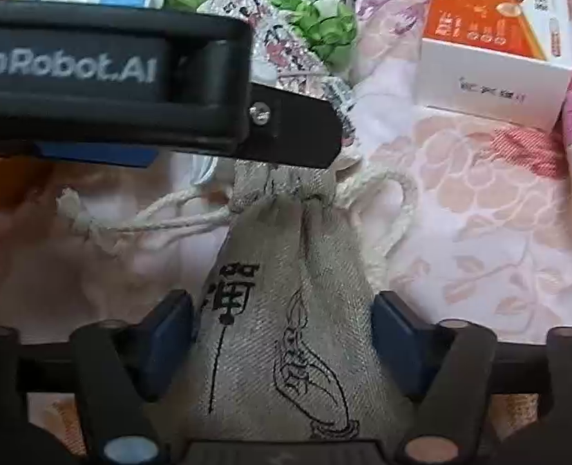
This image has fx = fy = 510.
Q: How far apart, point to point, are the surface at (537, 27) and the surface at (82, 306)? Roughly is fine.
A: about 246 mm
Q: Depth comparison between the surface at (463, 45) and the surface at (314, 329): which is farther?
A: the surface at (463, 45)
Q: From the camera, how far is the surface at (82, 306)? Roughly is fine.
A: about 202 mm
Q: How much distance lies between the surface at (512, 45) and the surface at (264, 351), point to point? Roughly is fine.
A: about 176 mm
